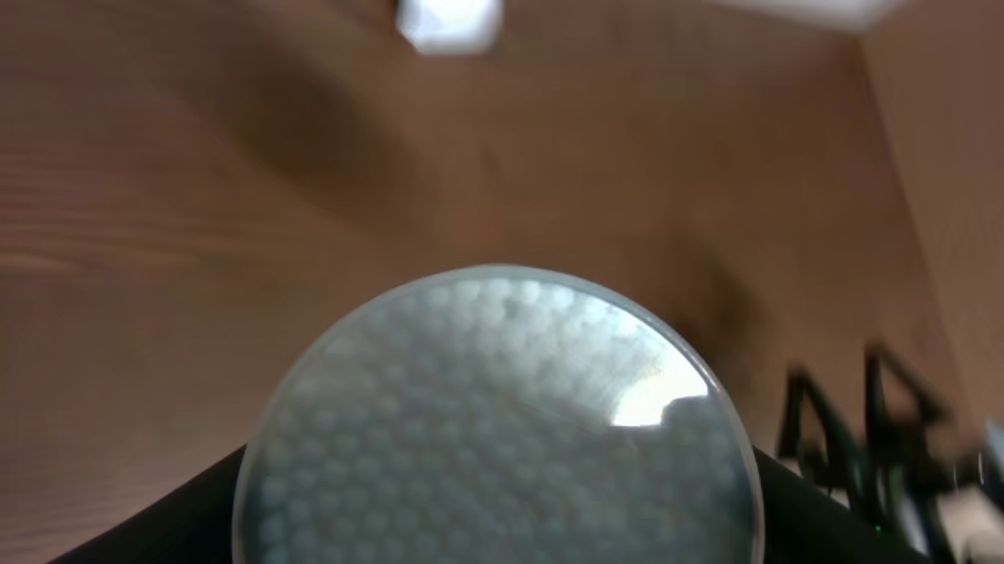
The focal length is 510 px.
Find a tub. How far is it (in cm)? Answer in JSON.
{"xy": [499, 415], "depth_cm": 7.8}
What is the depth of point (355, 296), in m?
0.436
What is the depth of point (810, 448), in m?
0.382
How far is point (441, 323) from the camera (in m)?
0.080
